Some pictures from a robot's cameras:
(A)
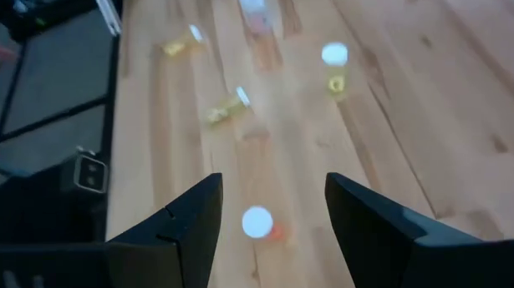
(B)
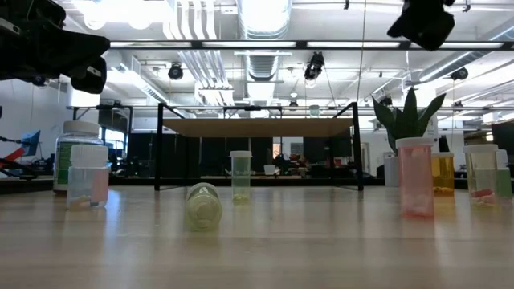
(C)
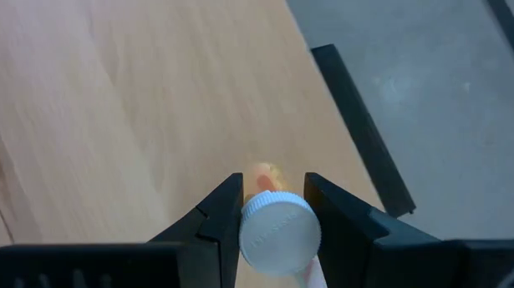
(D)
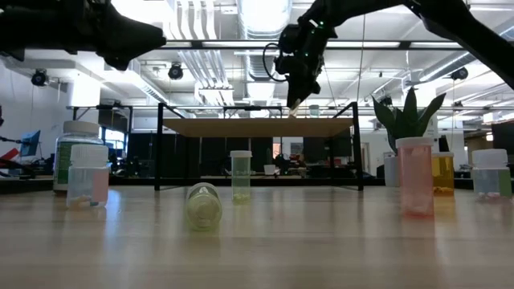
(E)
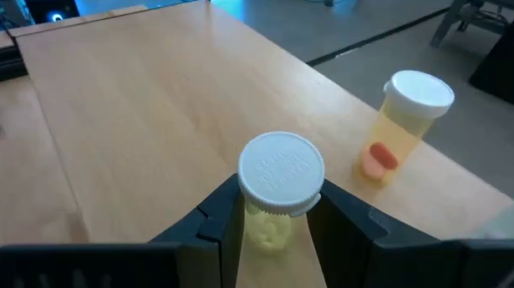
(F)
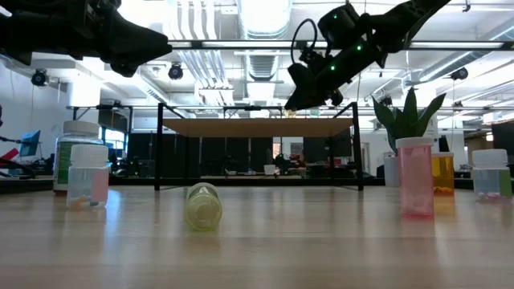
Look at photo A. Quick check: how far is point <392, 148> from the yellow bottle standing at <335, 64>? That's roughly 10.8cm.
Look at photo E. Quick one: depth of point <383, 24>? Roughly 261.0cm from the viewpoint.
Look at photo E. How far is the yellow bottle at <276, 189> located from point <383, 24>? I'd say 305.8cm.
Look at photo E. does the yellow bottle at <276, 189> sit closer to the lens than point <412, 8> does Yep.
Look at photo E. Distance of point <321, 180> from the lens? 7.5cm from the camera.
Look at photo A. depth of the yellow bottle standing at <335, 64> Maybe 29.0cm.
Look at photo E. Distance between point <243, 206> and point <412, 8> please About 366.4cm.
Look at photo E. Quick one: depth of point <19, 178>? The depth is 30.5cm.
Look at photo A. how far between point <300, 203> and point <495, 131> About 20.5cm.
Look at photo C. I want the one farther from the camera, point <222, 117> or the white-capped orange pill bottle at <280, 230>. point <222, 117>
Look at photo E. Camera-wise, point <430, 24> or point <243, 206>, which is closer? Should be point <243, 206>.
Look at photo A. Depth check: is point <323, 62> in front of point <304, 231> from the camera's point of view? Nope.
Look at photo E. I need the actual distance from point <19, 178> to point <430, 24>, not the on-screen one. Roughly 336.1cm.
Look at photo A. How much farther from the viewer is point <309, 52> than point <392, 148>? Point <309, 52> is 8.3cm farther back.
